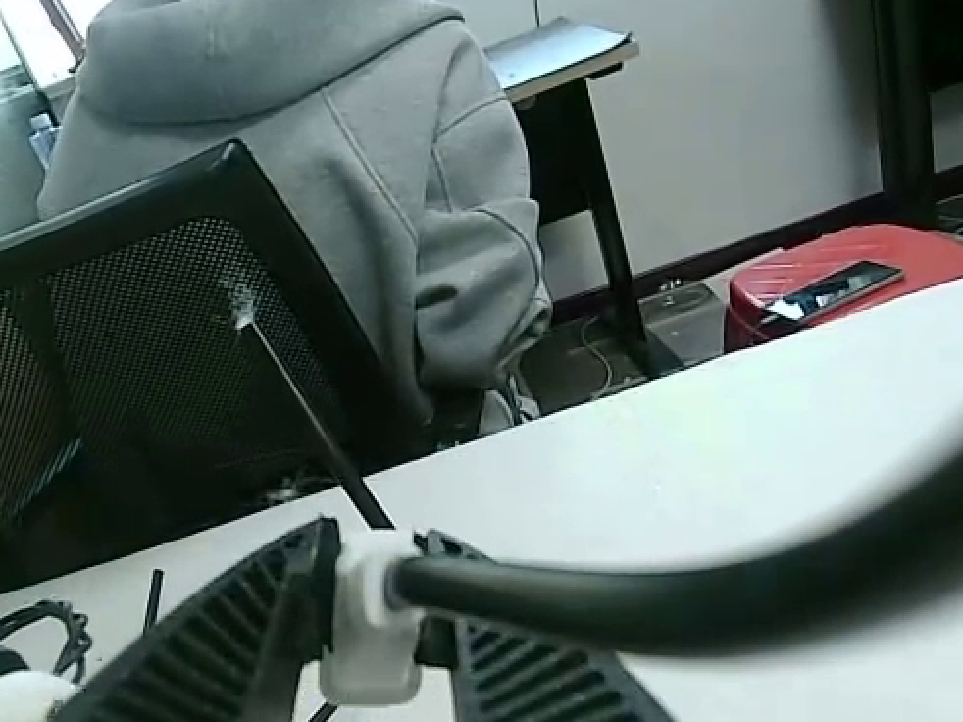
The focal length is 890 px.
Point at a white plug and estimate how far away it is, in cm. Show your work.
Position in the image: (363, 626)
Edge pixels: (335, 614), (423, 620)
Apparent size = √((423 - 335)² + (620 - 614)²) = 88 px
Actual size ≈ 1.2 cm
Depth = focal length · actual size / apparent size = 890 · 1.2 / 88 = 12.1 cm
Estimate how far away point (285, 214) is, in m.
0.485
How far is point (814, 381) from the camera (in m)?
0.403
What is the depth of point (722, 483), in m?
0.367
